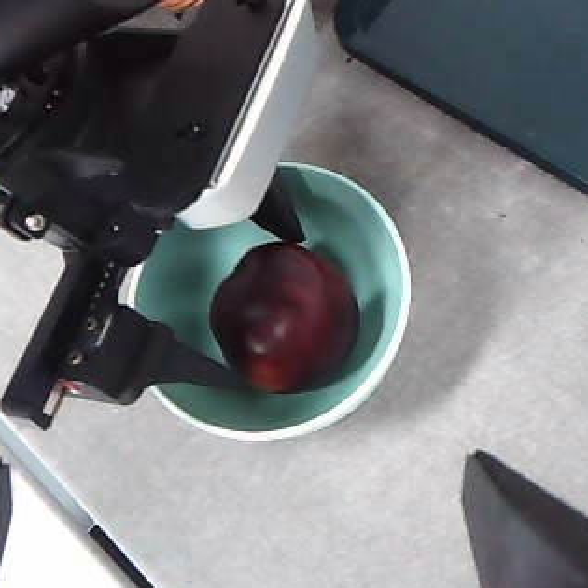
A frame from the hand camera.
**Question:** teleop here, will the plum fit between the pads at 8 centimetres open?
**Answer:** Yes

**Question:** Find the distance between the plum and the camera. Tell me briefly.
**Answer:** The z-distance from the camera to the plum is 32.5 centimetres.

